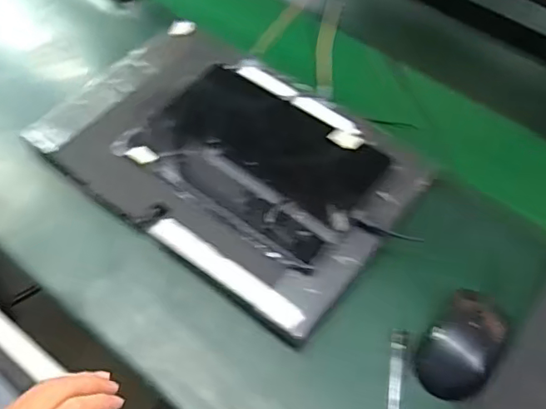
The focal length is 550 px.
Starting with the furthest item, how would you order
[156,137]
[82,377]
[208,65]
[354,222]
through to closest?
[208,65] > [156,137] > [354,222] > [82,377]

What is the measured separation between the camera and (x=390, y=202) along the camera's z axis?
55.7 cm

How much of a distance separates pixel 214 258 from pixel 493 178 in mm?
409

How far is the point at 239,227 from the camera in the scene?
54.3 centimetres

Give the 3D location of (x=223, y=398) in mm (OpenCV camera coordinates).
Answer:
(-44, 172, 484)

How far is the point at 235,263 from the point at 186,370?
0.356 feet

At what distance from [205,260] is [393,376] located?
0.677 feet

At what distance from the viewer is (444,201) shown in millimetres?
592

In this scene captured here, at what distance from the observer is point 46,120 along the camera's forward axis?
2.033 feet

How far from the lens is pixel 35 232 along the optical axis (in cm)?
57.9

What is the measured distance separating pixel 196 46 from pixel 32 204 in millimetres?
277

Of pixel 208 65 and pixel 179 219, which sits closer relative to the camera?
pixel 179 219

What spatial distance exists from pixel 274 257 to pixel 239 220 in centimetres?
5.2

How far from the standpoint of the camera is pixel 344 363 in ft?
1.627

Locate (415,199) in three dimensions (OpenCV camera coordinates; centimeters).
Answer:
(15.2, -0.6, 58.2)

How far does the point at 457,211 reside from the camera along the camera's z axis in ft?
1.922

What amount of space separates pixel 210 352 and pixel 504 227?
12.97 inches

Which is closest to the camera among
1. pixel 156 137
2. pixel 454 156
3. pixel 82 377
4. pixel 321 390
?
pixel 82 377

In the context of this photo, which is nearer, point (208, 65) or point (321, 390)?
point (321, 390)

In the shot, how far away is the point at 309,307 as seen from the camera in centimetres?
50.9

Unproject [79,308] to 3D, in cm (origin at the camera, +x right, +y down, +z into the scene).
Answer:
(-19.0, 10.2, 53.4)

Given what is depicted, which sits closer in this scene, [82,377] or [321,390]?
[82,377]

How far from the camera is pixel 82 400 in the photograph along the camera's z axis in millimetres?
403
